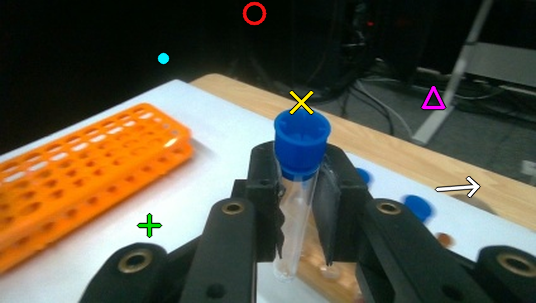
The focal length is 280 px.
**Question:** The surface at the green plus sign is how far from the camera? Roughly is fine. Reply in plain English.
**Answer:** The surface at the green plus sign lies at roughly 30 cm from the camera.

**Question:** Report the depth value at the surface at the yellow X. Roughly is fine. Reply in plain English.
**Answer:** The range from the camera to the surface at the yellow X is 164 cm.

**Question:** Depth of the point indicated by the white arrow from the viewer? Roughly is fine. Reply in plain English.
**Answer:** The image puts the point indicated by the white arrow at a depth of 34 cm.

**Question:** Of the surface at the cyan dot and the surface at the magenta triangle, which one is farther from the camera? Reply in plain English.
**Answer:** Ranking the surface at the magenta triangle and the surface at the cyan dot by depth, the farther comes out as the surface at the magenta triangle.

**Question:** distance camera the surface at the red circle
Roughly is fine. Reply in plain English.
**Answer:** In this image, the depth of the surface at the red circle is roughly 142 cm.

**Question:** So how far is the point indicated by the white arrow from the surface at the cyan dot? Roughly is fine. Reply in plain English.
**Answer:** The actual distance between the point indicated by the white arrow and the surface at the cyan dot is close to 129 cm.

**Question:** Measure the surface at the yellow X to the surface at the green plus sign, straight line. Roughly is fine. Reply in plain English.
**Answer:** The straight-line distance between the surface at the yellow X and the surface at the green plus sign is 143 cm.

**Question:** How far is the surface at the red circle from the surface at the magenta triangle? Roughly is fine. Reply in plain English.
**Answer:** The surface at the red circle and the surface at the magenta triangle sit about 118 cm from each other.

